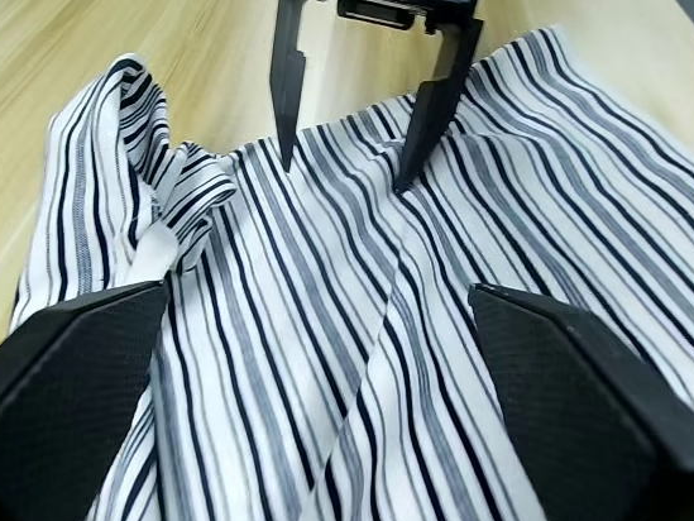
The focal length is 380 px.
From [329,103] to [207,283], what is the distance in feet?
0.48

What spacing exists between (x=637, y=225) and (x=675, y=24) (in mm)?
187

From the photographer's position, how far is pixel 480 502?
0.12m

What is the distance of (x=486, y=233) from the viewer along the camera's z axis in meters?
0.19

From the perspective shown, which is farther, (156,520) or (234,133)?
(234,133)

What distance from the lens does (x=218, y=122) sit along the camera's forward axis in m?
0.26

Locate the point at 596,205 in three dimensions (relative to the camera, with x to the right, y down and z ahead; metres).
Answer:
(0.117, -0.026, 0.188)

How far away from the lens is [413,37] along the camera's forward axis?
0.29 meters

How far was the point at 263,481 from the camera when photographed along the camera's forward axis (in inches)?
5.14

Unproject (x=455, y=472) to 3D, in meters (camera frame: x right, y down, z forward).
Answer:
(0.036, 0.071, 0.128)

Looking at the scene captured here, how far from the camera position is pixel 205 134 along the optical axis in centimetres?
24.7

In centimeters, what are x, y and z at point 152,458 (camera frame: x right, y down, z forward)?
(-7.2, 7.3, 13.5)

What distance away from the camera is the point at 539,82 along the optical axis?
24.6 centimetres

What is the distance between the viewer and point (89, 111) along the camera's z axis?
197mm

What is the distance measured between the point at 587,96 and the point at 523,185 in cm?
8.2

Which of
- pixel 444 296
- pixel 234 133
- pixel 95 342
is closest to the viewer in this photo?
pixel 95 342

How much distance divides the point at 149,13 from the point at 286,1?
268mm

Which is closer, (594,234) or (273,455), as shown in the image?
(273,455)

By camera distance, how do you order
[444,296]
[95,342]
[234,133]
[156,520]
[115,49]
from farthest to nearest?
[115,49] > [234,133] > [444,296] > [156,520] > [95,342]

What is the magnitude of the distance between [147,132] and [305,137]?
3.46 inches

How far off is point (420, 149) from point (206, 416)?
153 millimetres

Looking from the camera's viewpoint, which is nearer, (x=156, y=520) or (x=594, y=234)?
(x=156, y=520)

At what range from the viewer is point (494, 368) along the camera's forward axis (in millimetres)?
85
